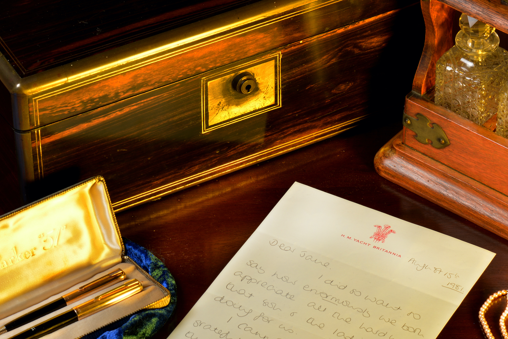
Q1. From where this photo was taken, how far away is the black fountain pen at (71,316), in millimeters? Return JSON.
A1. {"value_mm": 925}

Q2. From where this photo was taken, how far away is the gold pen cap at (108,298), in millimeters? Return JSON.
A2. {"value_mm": 940}

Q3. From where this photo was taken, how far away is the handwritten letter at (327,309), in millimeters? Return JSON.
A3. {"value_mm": 958}

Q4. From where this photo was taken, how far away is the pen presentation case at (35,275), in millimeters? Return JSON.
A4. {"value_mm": 946}

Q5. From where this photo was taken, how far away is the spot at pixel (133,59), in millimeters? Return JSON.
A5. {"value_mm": 959}

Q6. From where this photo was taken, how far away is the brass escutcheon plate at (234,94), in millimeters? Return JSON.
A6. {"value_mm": 1036}

